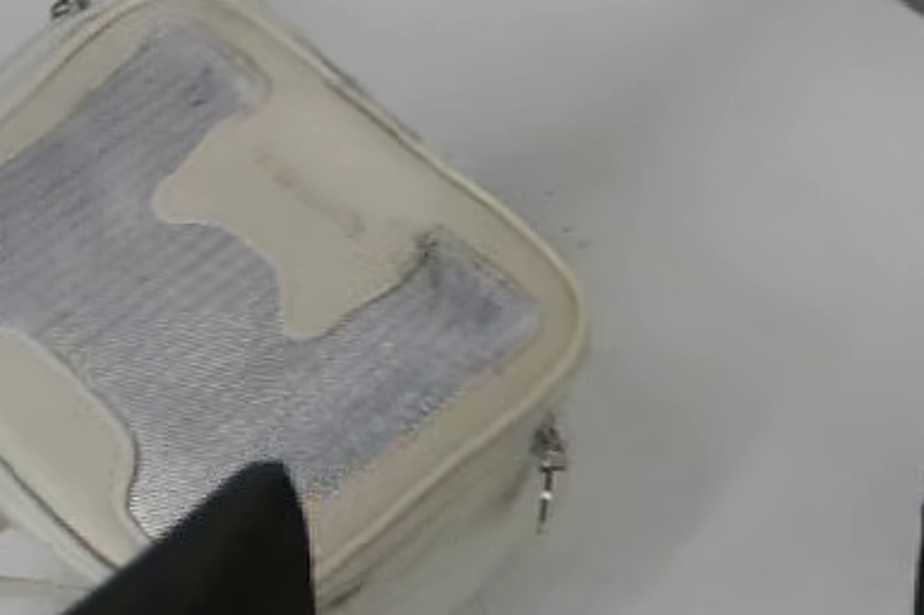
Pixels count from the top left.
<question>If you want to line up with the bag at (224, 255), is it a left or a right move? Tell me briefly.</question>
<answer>The bag at (224, 255)? left.</answer>
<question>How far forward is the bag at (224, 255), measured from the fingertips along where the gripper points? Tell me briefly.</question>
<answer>About 20.4 cm.</answer>
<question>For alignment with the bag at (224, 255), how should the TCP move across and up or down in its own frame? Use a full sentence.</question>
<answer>The gripper should go 10.6 cm to the left and 4.8 cm down.</answer>
